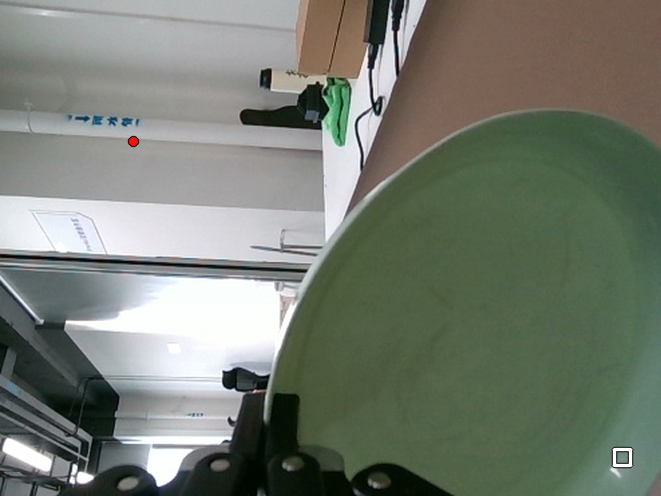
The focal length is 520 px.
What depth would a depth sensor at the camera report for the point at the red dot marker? 3.00 meters
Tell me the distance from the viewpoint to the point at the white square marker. 0.21 meters
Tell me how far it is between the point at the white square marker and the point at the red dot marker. 3.16 meters
